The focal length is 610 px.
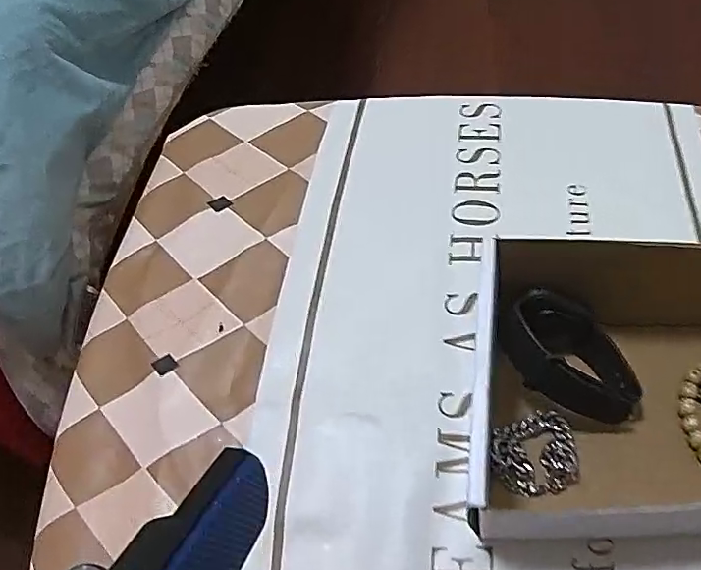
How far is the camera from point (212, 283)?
36.2 centimetres

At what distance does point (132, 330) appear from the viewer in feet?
1.161

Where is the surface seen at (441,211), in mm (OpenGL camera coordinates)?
(55, 44, -362)

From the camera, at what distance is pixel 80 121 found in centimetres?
40.4

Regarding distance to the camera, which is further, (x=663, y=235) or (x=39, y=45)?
(x=39, y=45)

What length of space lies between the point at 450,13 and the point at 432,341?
116.6cm

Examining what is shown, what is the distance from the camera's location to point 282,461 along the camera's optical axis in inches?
11.45

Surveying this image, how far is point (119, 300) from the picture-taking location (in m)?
0.370

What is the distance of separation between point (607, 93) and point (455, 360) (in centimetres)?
94.6

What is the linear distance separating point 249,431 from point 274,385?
0.093 ft

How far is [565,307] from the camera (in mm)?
272

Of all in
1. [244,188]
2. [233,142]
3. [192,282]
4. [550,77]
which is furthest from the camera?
[550,77]

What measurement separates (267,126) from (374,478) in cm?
27.2

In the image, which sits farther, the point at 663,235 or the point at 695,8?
the point at 695,8

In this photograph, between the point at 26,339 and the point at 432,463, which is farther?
the point at 26,339

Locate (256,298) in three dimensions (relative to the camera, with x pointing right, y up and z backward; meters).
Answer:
(-0.055, -0.008, -0.349)

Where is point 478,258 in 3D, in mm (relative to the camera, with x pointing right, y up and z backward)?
(73, 15, -337)

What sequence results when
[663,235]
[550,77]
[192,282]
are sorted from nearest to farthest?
[663,235] → [192,282] → [550,77]

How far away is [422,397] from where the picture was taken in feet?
0.972

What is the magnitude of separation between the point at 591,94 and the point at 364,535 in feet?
3.361

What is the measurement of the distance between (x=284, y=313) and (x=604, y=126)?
0.817 feet

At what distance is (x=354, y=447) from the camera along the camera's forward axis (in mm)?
288

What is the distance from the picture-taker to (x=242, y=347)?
33.3 cm
